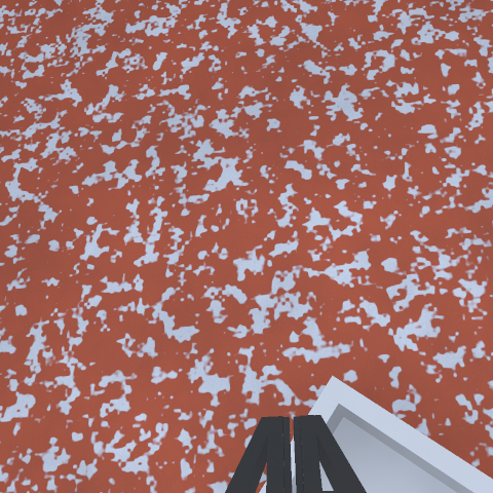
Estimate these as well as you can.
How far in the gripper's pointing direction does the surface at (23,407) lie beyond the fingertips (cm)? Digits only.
14.1
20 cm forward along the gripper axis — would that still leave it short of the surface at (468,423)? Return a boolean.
false
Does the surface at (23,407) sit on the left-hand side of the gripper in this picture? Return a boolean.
true
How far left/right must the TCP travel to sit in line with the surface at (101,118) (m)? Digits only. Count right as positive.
-0.112
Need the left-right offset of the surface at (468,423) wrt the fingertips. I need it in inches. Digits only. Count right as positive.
3.3
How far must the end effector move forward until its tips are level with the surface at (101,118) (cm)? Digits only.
25.2
